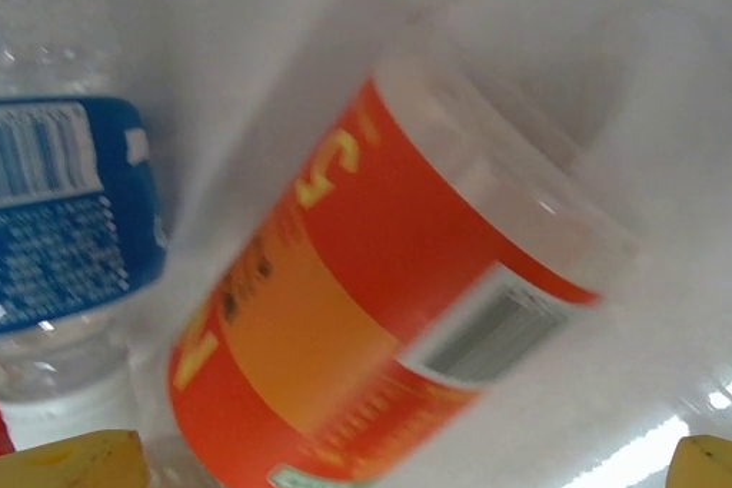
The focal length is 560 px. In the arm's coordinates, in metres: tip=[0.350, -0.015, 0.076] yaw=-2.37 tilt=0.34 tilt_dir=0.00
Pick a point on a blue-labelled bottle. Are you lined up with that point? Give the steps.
Blue-labelled bottle: at (45, 202)
Where the gripper would land: (412, 447)
Error right in the picture ≈ -0.077 m
Error up in the picture ≈ 0.040 m
Picture right, in the arm's axes = (cos(yaw), sin(yaw)) = (cos(-2.37), sin(-2.37)) = (-0.717, -0.697)
Picture up, in the arm's axes = (-sin(yaw), cos(yaw)) = (0.697, -0.717)
Move = error right × picture right + error up × picture up = -0.077 × (-0.717, -0.697) + 0.040 × (0.697, -0.717) = (0.083, 0.025) m
Target = tip + move = (0.350, -0.015) + (0.083, 0.025) = (0.433, 0.010) m
Length of the move = √(0.083² + 0.025²) = 0.087 m
Lined up (within 0.02 m)? 0.087 ≥ 0.02, so no
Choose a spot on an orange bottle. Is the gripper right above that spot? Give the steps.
Orange bottle: at (359, 316)
Where the gripper would land: (412, 447)
Error right in the picture ≈ -0.007 m
Error up in the picture ≈ 0.026 m
Picture right, in the arm's axes = (cos(yaw), sin(yaw)) = (cos(-2.37), sin(-2.37)) = (-0.717, -0.697)
Picture up, in the arm's axes = (-sin(yaw), cos(yaw)) = (0.697, -0.717)
Move = error right × picture right + error up × picture up = -0.007 × (-0.717, -0.697) + 0.026 × (0.697, -0.717) = (0.023, -0.014) m
Target = tip + move = (0.350, -0.015) + (0.023, -0.014) = (0.373, -0.029) m
Length of the move = √(0.023² + (-0.014)²) = 0.027 m
Lined up (within 0.02 m)? 0.027 ≥ 0.02, so no
